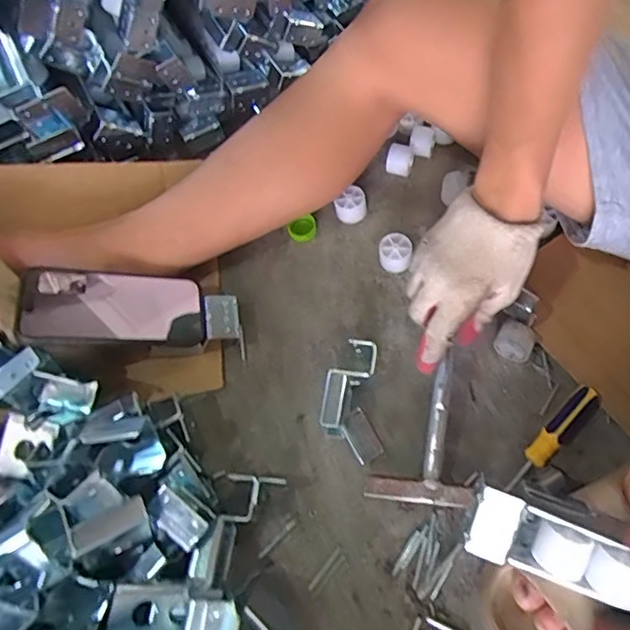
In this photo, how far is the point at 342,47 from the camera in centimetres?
51.8

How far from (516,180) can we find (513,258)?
0.208ft

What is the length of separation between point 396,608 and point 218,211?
377 millimetres

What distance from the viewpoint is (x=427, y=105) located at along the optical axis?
0.510 m

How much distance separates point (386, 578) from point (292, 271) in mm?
297

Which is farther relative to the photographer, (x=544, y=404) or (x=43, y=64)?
(x=43, y=64)

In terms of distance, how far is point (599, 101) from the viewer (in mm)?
425

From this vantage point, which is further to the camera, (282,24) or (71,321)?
(282,24)

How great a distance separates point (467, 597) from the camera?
45.3 centimetres

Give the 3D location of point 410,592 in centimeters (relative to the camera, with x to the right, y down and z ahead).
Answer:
(7.9, 21.7, 45.6)

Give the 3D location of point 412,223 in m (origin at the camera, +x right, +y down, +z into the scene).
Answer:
(0.109, -0.103, 0.593)

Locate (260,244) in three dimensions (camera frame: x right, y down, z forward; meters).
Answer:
(-0.057, -0.079, 0.603)

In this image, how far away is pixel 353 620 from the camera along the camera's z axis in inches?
18.21

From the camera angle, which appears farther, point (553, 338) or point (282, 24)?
point (282, 24)

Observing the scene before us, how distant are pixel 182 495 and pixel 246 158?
11.51 inches

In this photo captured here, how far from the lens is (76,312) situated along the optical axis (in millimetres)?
506

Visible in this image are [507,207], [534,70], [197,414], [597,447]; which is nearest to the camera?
[534,70]

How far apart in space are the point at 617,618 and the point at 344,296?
0.348m

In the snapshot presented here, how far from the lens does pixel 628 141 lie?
417 millimetres

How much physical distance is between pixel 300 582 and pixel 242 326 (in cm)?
23.3

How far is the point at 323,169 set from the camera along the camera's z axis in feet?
1.793

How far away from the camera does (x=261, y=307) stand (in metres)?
0.579

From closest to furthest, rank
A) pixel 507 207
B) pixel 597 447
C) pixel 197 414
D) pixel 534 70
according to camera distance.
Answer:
pixel 534 70
pixel 507 207
pixel 597 447
pixel 197 414
